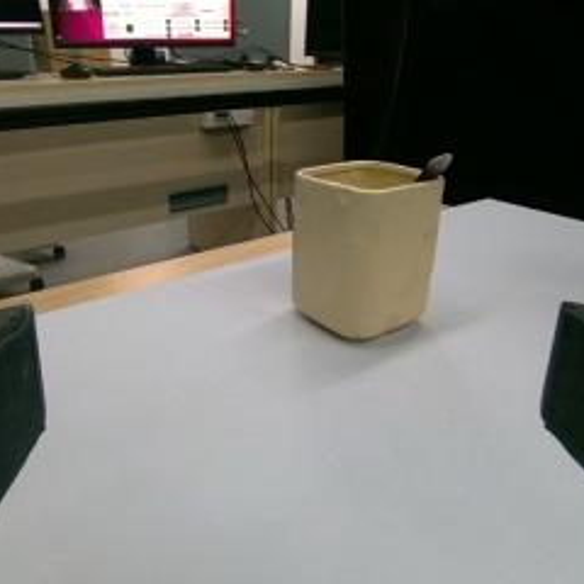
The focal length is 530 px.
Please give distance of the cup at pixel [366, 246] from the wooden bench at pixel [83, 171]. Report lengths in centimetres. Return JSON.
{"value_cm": 125.8}
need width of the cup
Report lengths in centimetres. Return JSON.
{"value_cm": 9.8}
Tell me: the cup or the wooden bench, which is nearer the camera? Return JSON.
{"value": "cup"}
